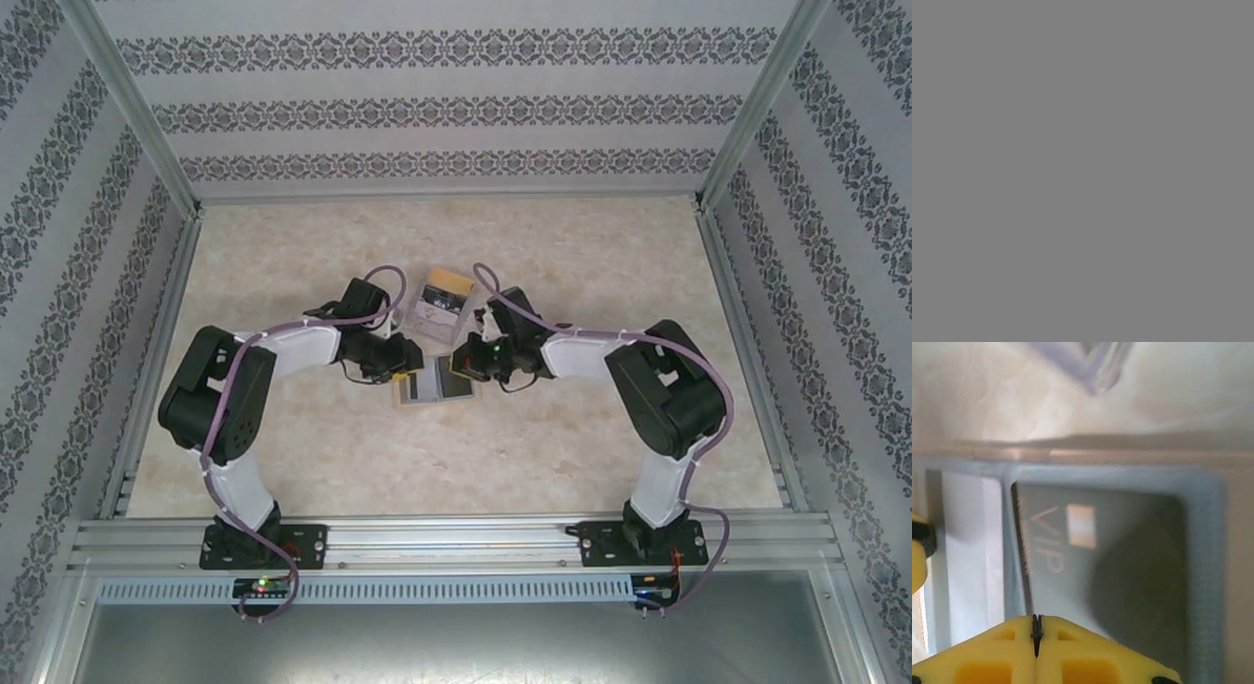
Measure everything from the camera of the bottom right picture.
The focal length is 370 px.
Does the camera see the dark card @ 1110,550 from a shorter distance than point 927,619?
yes
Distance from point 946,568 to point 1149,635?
10cm or so.
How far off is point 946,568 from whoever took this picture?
Somewhere near 17cm.
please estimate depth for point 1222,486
I'd estimate 8cm.
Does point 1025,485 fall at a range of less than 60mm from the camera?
no
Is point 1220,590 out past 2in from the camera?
yes
